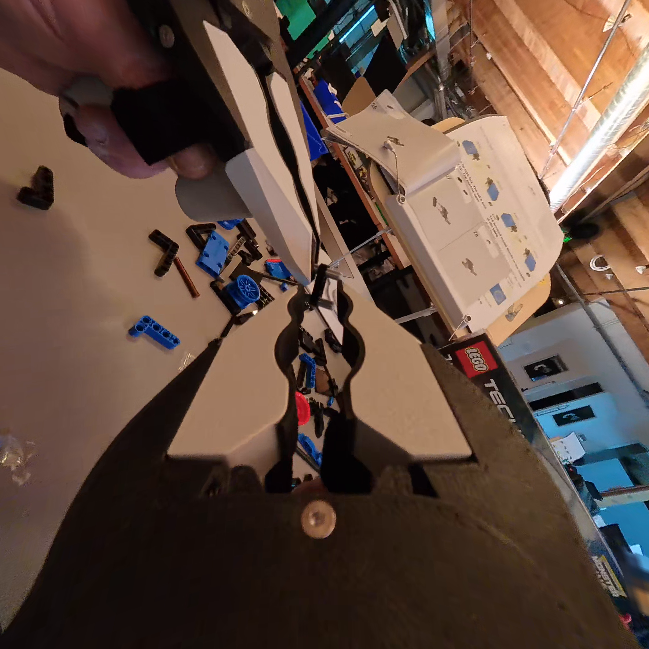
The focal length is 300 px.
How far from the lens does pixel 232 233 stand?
0.36 metres

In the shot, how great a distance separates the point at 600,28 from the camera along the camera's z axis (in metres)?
3.21

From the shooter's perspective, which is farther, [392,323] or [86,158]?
[86,158]

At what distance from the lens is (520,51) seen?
455.4 cm

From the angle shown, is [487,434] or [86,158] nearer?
[487,434]

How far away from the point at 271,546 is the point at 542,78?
6736 millimetres

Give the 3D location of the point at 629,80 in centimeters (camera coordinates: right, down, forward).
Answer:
(240.1, -192.8, 228.4)

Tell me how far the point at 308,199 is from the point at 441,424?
11.9 cm

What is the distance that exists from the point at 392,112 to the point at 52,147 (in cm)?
44.5

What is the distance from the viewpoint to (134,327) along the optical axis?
19.7 centimetres

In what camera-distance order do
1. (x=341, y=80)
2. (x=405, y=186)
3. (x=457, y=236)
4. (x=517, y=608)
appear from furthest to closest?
1. (x=341, y=80)
2. (x=457, y=236)
3. (x=405, y=186)
4. (x=517, y=608)

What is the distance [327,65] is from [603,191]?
11.214 ft

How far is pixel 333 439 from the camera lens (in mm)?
298

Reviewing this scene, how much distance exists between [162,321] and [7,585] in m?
0.15

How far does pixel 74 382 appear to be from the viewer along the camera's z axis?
0.538ft

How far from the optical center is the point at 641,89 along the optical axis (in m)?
2.25

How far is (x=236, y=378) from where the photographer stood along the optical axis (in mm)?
81

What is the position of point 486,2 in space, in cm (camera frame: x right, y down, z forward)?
(263.6, -525.1, 465.6)

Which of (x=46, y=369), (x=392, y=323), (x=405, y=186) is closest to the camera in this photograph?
(x=392, y=323)

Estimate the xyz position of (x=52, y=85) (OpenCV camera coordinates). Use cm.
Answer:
(-12.5, -11.0, 13.1)

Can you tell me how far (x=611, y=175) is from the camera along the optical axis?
284.2 cm

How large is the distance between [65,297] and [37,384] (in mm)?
55

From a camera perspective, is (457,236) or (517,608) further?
(457,236)
